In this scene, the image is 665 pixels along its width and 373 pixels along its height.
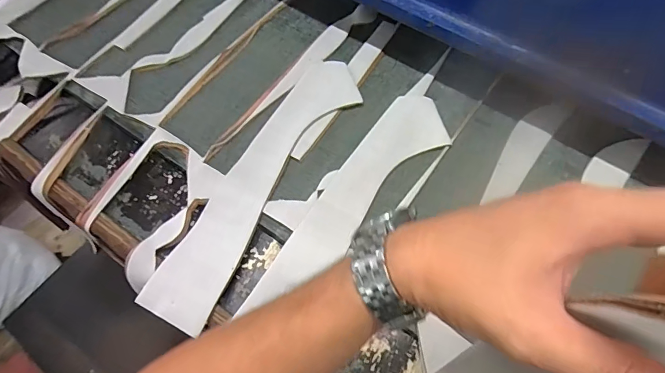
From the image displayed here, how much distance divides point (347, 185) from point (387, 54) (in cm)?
26.0

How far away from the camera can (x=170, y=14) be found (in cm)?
77.0

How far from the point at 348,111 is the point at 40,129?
0.492 metres

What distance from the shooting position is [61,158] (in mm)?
615

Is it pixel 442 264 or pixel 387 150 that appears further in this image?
pixel 387 150

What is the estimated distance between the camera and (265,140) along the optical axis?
0.620 metres

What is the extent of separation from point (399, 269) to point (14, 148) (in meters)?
0.676

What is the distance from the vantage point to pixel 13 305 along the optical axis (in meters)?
1.454

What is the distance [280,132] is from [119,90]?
28.1 centimetres

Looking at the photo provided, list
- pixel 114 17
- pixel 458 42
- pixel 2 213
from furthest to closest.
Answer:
pixel 2 213 → pixel 114 17 → pixel 458 42

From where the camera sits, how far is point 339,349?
0.782ft

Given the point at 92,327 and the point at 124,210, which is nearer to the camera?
the point at 124,210

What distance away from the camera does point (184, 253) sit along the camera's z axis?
0.539 metres

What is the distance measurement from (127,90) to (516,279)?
0.676 m

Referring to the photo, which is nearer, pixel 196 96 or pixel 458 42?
pixel 458 42

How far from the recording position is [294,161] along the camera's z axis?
0.609 meters

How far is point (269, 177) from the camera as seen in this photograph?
0.590m

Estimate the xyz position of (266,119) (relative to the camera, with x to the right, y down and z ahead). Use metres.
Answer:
(-0.098, -0.100, 0.635)

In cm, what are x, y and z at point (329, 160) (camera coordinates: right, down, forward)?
(-0.5, -3.7, 60.7)

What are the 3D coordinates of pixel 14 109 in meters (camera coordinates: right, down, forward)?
(-0.507, -0.123, 0.677)

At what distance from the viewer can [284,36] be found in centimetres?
73.0

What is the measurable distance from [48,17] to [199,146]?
47.8 centimetres

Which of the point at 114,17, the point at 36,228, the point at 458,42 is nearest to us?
the point at 458,42
